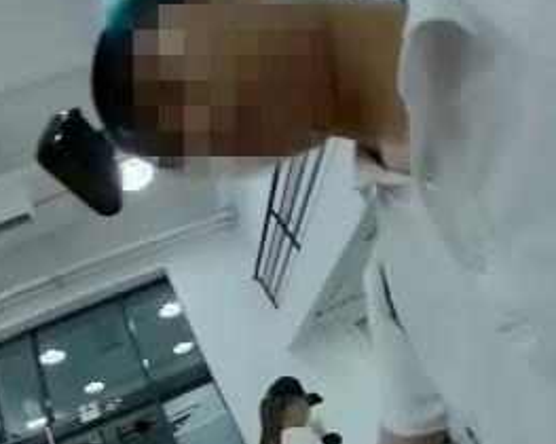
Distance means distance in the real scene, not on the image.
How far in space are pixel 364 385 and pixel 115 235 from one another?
441.1cm

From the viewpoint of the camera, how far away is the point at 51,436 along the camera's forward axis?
297.9 centimetres

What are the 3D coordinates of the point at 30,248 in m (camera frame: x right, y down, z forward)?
(-3.766, 0.217, 4.118)

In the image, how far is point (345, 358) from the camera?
4.313 meters

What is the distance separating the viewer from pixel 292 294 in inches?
156.23

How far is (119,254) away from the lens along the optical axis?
14.903 feet

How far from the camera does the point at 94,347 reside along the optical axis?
400.3 cm

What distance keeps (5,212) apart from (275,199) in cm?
327.1

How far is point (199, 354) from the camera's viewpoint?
4211mm

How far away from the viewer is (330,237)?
9.932 ft

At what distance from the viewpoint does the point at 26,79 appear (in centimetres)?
321.3

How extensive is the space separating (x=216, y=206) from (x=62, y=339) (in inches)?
129.03

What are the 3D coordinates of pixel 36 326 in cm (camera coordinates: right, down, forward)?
(-377.7, 145.2, 399.7)

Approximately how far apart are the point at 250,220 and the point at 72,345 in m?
3.318

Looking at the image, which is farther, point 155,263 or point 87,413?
point 155,263

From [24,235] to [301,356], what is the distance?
440.6cm

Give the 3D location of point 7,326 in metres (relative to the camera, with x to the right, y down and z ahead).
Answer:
(-4.016, 1.330, 3.603)

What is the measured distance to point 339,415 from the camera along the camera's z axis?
12.225 feet

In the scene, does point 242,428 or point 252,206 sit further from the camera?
point 252,206

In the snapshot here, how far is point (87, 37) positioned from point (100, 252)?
3002 mm

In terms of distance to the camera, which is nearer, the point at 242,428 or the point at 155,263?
the point at 242,428
